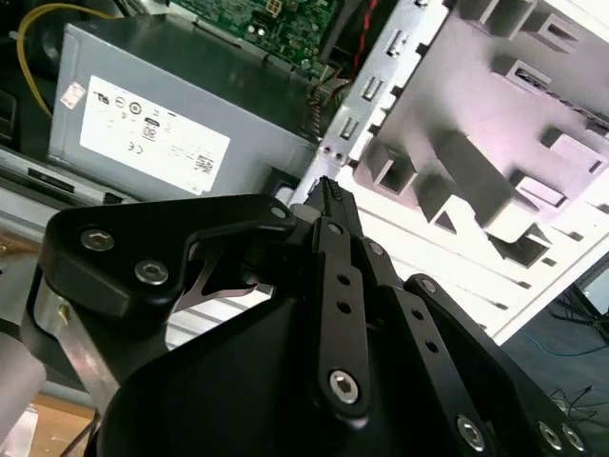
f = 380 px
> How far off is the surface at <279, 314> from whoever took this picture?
~0.085 m.
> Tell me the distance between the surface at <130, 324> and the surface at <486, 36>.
~0.350 m.
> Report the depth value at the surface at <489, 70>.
~0.324 m.
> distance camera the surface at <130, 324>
~0.073 m.
